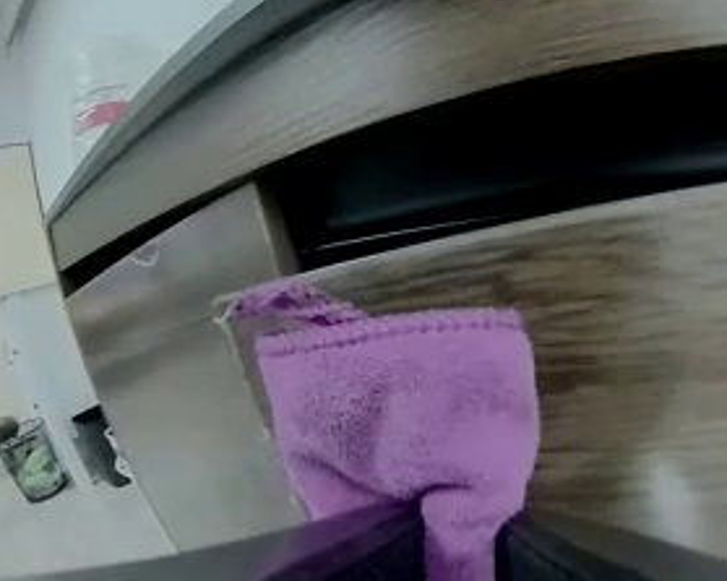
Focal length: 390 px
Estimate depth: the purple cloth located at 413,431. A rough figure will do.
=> 4 in
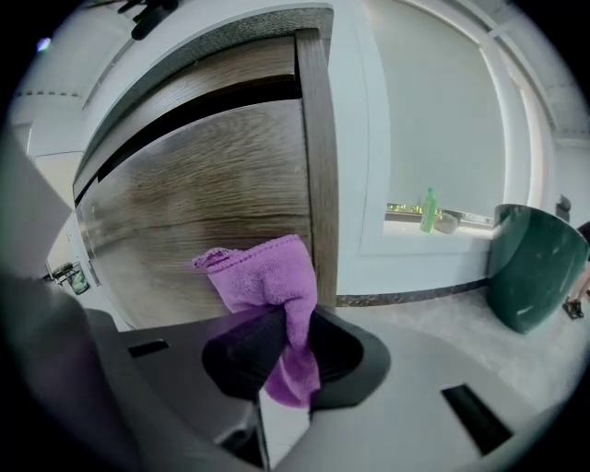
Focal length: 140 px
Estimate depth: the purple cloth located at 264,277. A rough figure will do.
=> 4 in
